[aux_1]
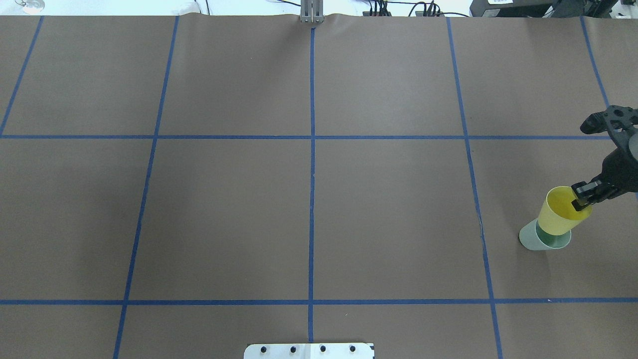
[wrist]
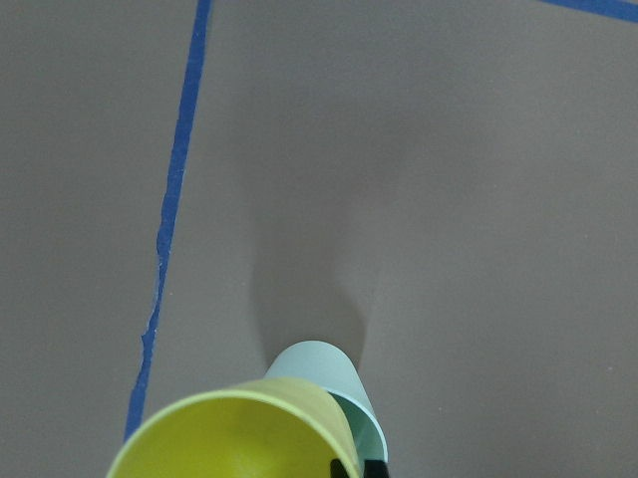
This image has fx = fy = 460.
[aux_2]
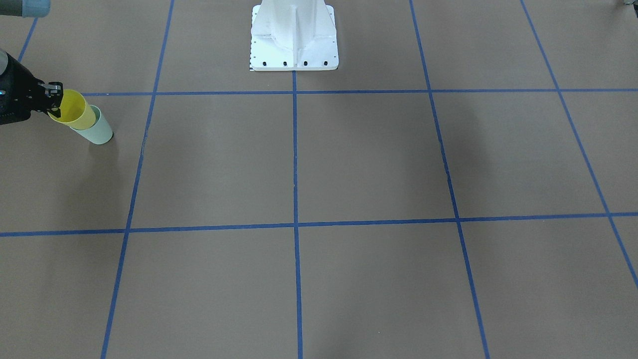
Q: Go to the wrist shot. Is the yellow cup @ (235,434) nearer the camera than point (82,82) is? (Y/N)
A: Y
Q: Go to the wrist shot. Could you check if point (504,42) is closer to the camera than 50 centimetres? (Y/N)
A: Y
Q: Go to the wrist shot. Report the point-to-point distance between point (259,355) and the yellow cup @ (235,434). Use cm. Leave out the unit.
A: 11.0
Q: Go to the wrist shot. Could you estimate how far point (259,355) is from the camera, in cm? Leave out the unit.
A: 30.8
